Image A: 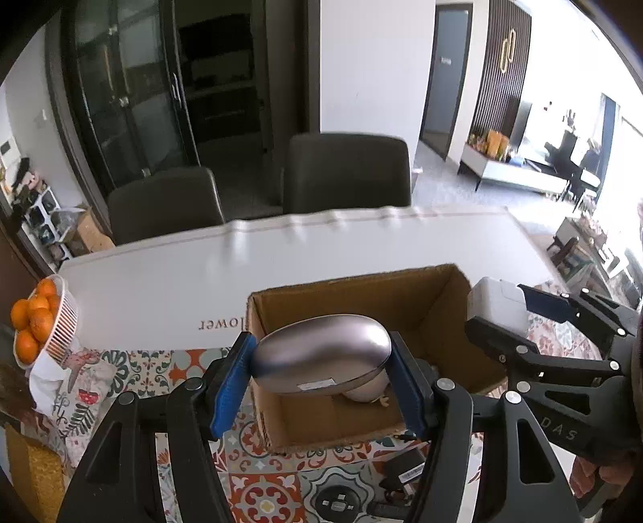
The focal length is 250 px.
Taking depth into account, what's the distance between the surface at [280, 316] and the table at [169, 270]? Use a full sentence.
Taking depth into account, the surface at [280, 316] and the table at [169, 270] are 33.4 centimetres apart.

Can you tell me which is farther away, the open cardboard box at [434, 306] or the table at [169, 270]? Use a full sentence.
Measured from the camera, the farther of the open cardboard box at [434, 306] and the table at [169, 270] is the table.

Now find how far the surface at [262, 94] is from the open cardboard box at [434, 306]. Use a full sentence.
In the real scene, the open cardboard box at [434, 306] and the surface at [262, 94] are separated by 145.6 centimetres, point to point.

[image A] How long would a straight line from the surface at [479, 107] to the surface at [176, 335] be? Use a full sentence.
Measured point to point, the surface at [479, 107] and the surface at [176, 335] are 290.4 centimetres apart.

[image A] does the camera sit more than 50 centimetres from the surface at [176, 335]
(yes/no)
No

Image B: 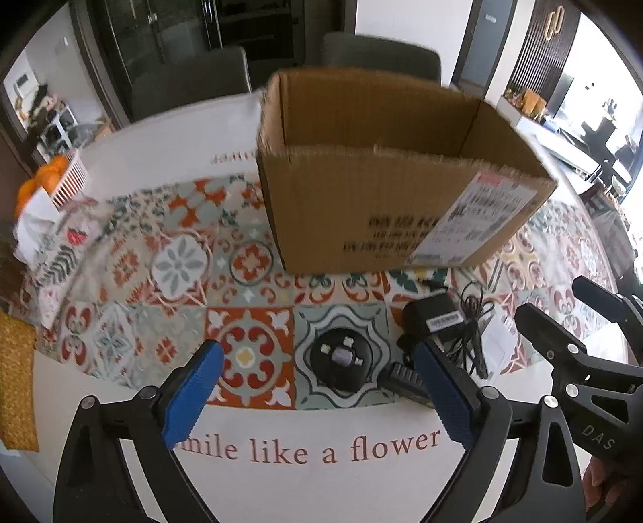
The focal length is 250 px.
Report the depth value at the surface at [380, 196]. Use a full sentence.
The distance from the camera to the surface at [380, 196] is 14.7 centimetres.

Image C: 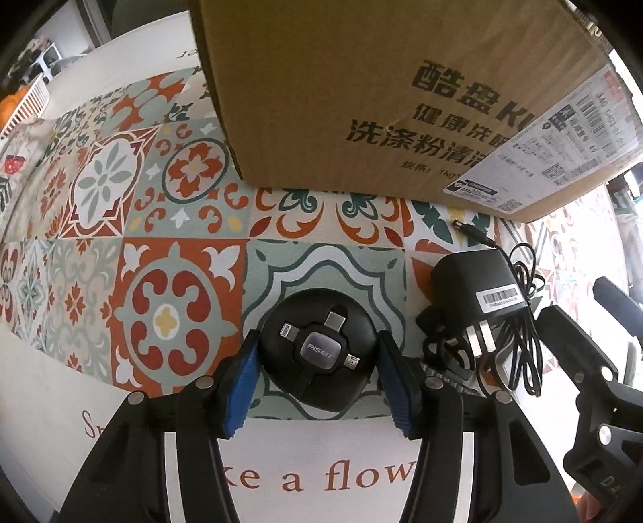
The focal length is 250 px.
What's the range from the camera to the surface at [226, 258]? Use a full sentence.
Along the camera's viewing axis, the surface at [226, 258] is 13.2 centimetres out.

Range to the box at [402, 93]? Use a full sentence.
Relative to the camera, the box at [402, 93] sits at a depth of 6.5 centimetres.

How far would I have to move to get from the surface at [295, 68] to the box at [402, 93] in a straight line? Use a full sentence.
The direct distance between the surface at [295, 68] and the box at [402, 93] works out to 3.7 centimetres.

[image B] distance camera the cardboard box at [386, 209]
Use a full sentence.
The estimated depth of the cardboard box at [386, 209] from the camera is 15.8 centimetres.

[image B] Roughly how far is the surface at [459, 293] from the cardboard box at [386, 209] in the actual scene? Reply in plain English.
Straight-line distance, the surface at [459, 293] to the cardboard box at [386, 209]: 16.0 centimetres.

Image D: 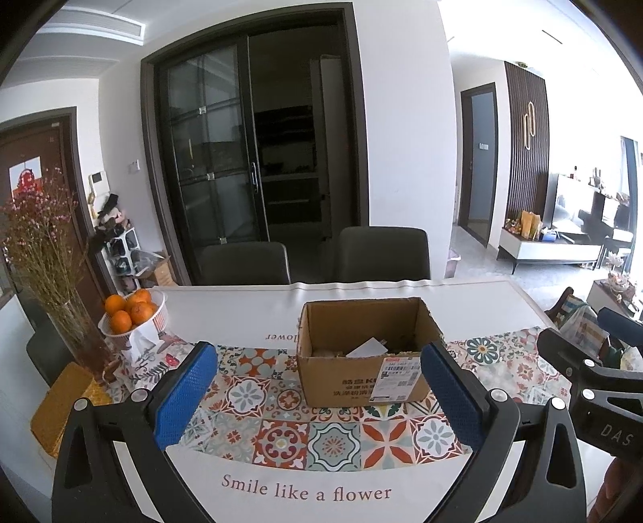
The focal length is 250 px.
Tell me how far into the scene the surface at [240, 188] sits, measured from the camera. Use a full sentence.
The surface at [240, 188] appears at a camera distance of 162.9 centimetres.

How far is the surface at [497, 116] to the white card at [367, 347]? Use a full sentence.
The distance from the surface at [497, 116] to the white card at [367, 347] is 304.5 centimetres.

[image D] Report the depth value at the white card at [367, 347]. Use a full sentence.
The distance between the lens and the white card at [367, 347] is 48.9 centimetres.

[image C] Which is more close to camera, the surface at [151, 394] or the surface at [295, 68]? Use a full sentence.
The surface at [151, 394] and the surface at [295, 68] differ in depth, and the closer of them is the surface at [295, 68].

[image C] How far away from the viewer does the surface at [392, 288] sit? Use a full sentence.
In camera coordinates, the surface at [392, 288] has a depth of 13.9 centimetres.

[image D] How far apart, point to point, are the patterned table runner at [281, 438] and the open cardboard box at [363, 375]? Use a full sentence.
The vector from the patterned table runner at [281, 438] to the open cardboard box at [363, 375] has a length of 19.4 centimetres.

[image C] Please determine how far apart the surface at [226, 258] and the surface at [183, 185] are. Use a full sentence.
The vector from the surface at [226, 258] to the surface at [183, 185] has a length of 6.2 centimetres.

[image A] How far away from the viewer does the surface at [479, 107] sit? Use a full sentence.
The z-distance from the camera to the surface at [479, 107] is 167.9 centimetres.

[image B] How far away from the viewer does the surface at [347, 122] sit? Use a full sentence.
Looking through the camera, the surface at [347, 122] is about 23.4 centimetres away.

